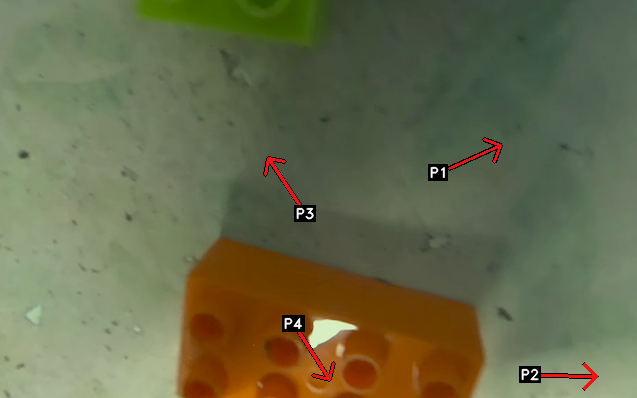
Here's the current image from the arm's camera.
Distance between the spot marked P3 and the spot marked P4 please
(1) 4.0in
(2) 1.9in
(2) 1.9in
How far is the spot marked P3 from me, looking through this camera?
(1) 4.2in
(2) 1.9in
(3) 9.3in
(1) 4.2in
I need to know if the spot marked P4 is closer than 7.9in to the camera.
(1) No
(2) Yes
(2) Yes
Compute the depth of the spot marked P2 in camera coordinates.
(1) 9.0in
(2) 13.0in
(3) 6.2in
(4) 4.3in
(4) 4.3in
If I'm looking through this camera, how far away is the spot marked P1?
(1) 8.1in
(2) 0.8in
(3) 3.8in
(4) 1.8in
(3) 3.8in
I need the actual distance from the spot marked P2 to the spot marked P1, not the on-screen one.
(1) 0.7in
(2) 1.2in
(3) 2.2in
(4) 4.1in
(3) 2.2in
